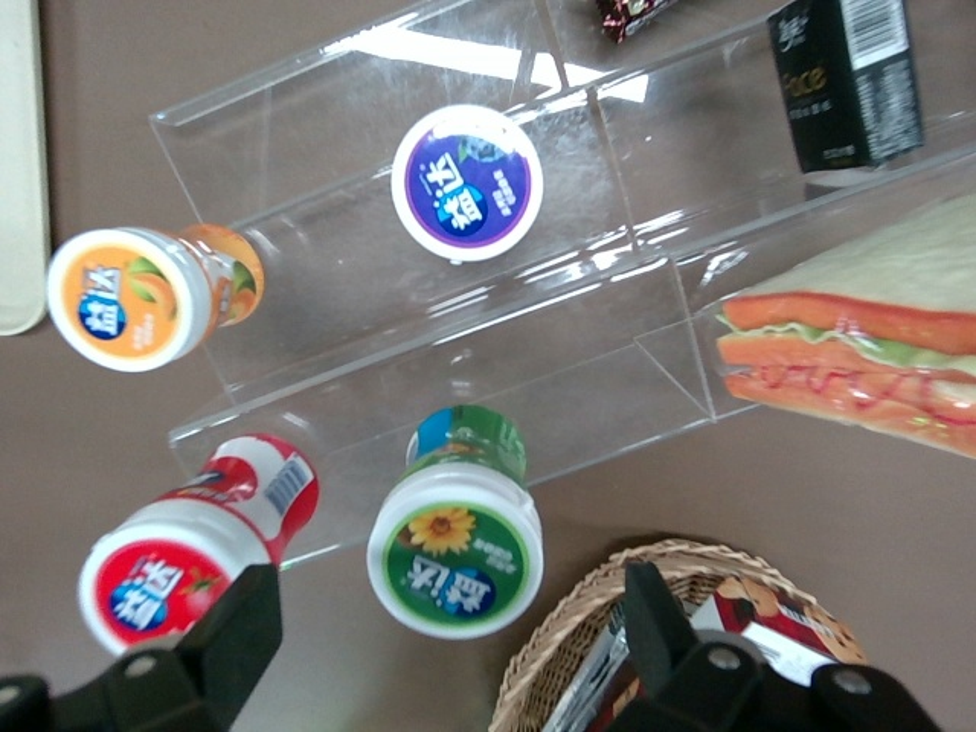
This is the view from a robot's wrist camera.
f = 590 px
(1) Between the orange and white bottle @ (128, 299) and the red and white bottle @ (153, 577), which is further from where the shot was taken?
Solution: Of the two, the red and white bottle @ (153, 577) and the orange and white bottle @ (128, 299), the farther is the orange and white bottle.
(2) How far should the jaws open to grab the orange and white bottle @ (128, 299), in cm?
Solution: The width across the orange and white bottle @ (128, 299) works out to 5.2 cm.
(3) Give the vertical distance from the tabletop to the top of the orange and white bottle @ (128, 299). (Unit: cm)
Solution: The top of the orange and white bottle @ (128, 299) is 17.2 cm above the tabletop.
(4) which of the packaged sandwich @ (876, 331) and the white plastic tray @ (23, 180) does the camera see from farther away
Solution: Comparing how far the packaged sandwich @ (876, 331) and the white plastic tray @ (23, 180) are from the camera, the farther is the white plastic tray.
